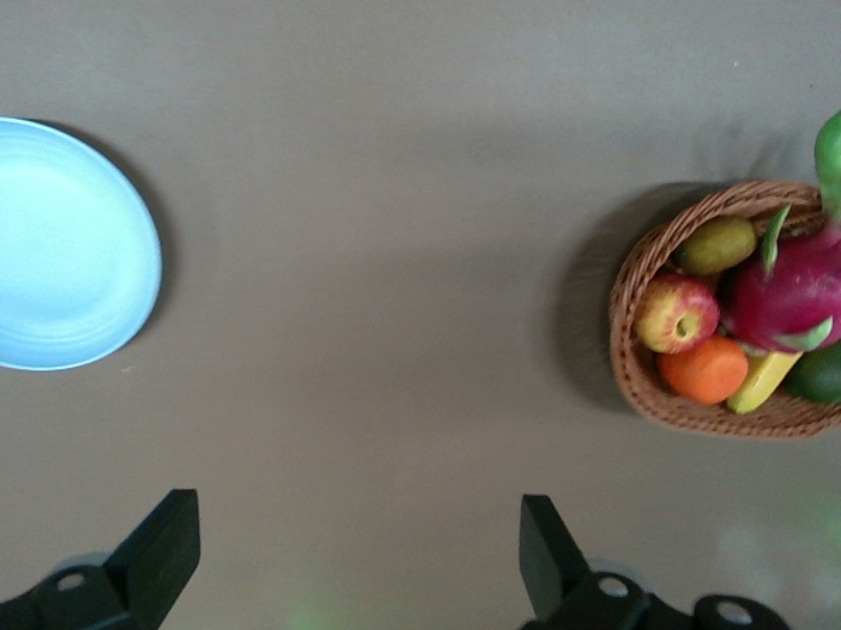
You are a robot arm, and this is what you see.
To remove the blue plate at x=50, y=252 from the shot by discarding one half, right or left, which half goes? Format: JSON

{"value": "left"}

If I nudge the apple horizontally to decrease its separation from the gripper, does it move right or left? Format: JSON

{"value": "left"}

